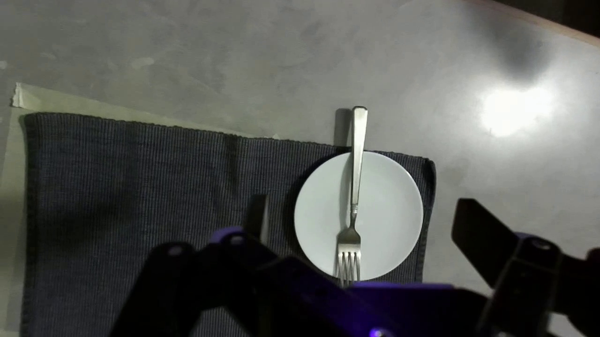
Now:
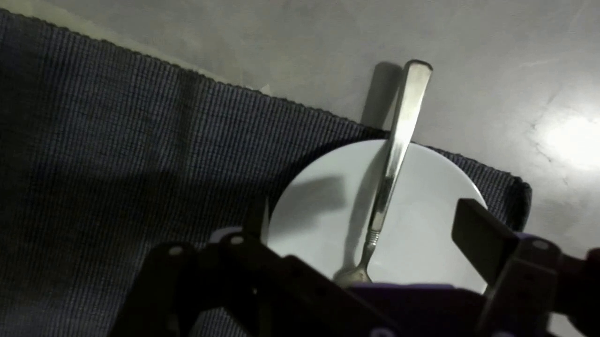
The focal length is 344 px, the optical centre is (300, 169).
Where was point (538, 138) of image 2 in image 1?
[433, 135]
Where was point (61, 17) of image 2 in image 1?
[146, 116]
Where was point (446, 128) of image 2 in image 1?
[381, 139]
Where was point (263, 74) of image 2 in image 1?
[272, 128]
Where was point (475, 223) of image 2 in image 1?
on the gripper
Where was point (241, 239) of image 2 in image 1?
on the gripper
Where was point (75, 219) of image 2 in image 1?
[176, 236]
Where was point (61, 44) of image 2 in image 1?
[151, 133]
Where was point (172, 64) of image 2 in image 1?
[219, 132]
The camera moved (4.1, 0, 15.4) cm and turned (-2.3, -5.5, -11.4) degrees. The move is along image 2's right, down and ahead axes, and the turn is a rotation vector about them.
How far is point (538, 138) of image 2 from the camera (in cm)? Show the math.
In image 1: (433, 135)
Lens distortion: small
Corrected for the turn = (433, 135) rotated by (2.3, 5.5, 11.4) degrees = (479, 151)
Disparity in x = 479 - 538 = -59 px
Pixels from centre = 479 - 300 = 179 px
Depth = (focal length · move right - pixels from centre · move ahead) / disparity = (344 · 4.1 - 179 · 15.4) / (-59) = (1410.4 - 2756.6) / (-59) = -1346.2 / (-59) = 22.8 cm
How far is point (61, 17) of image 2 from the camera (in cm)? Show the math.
In image 1: (146, 116)
Lens distortion: small
Corrected for the turn = (146, 116) rotated by (2.3, 5.5, 11.4) degrees = (197, 79)
Disparity in x = 197 - 61 = 136 px
Pixels from centre = 197 - 300 = -103 px
Depth = (focal length · move right - pixels from centre · move ahead) / disparity = (344 · 4.1 - (-103) · 15.4) / 136 = (1410.4 - (-1586.2)) / 136 = 2996.6 / 136 = 22.0 cm
